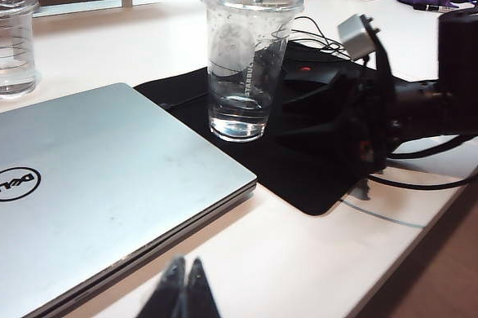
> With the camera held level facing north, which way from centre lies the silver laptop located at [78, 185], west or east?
West.
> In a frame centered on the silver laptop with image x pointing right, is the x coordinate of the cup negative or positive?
Positive.
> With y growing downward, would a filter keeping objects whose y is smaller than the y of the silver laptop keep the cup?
Yes.
